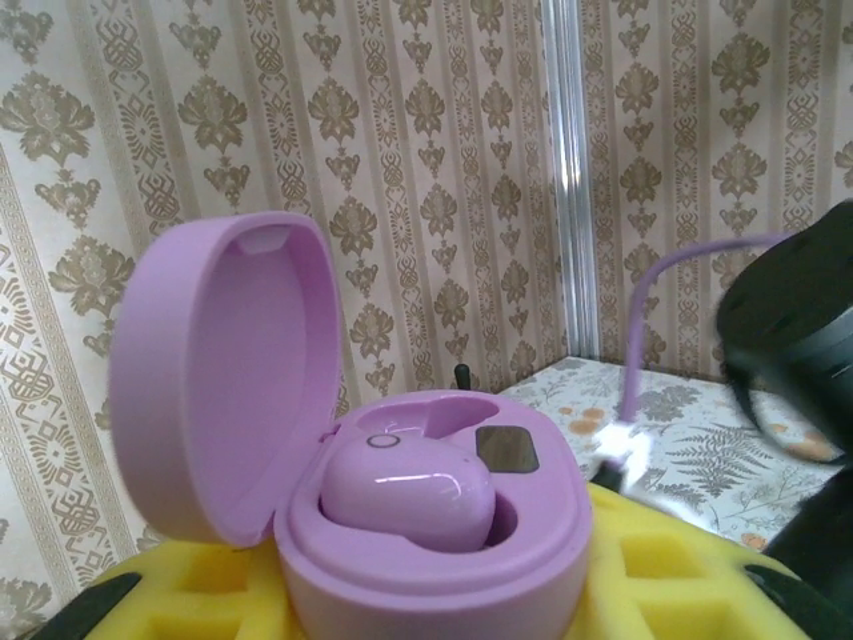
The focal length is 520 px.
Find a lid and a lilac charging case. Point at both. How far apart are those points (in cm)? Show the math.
Lid: pixel (223, 403), depth ≈ 7.0 cm
Lilac charging case: pixel (227, 363), depth ≈ 7.2 cm
Difference across the image ≈ 0.5 cm
Depth difference = 7.2 - 7.0 = 0.2 cm
Distance = √(difference across the image² + depth difference²) = √(0.5² + 0.2²) = 0.5 cm
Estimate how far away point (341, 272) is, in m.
0.64
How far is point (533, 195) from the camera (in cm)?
85.6
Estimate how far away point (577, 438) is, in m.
0.65
